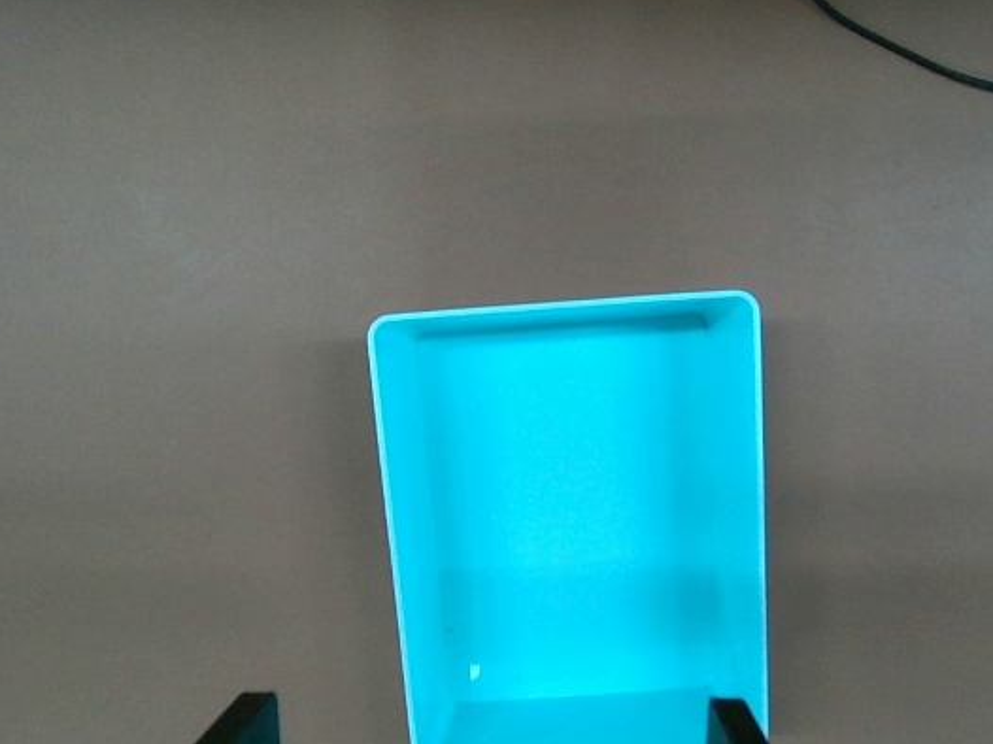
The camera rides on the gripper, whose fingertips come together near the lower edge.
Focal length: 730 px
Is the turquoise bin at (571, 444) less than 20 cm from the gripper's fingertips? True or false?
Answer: False.
